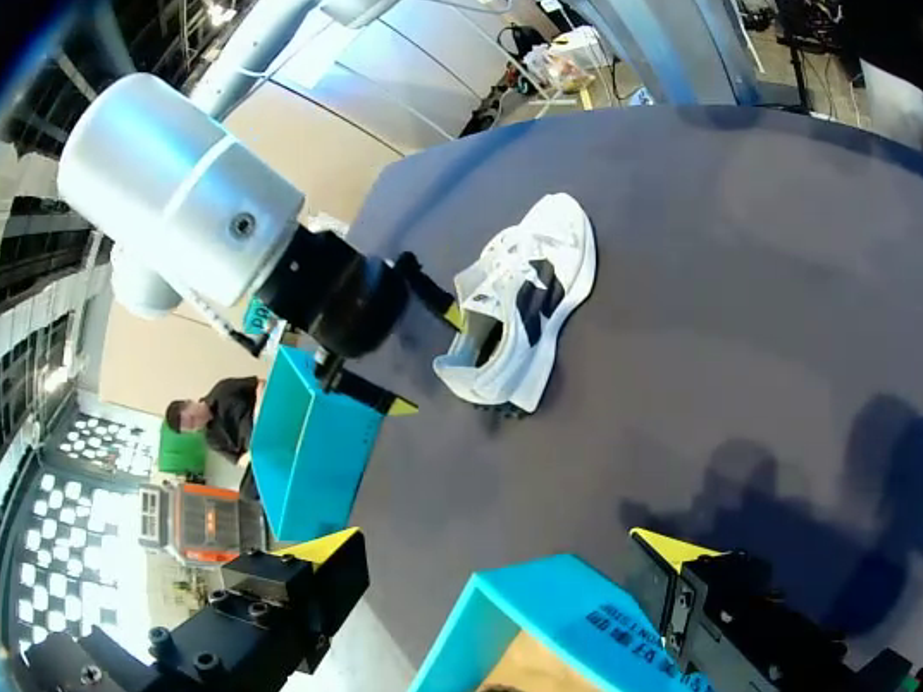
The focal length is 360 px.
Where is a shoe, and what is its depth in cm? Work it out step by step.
Pixel: (532, 276)
Endpoints: (461, 272), (566, 321)
Size in pixels = √((566 - 461)² + (321 - 272)²) = 116 px
Real size ≈ 13.1 cm
Depth = focal length × real size / size in pixels = 360 × 13.1 / 116 = 40.7 cm
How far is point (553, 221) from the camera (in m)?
0.396
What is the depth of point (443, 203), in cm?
68.1
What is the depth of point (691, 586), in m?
0.069
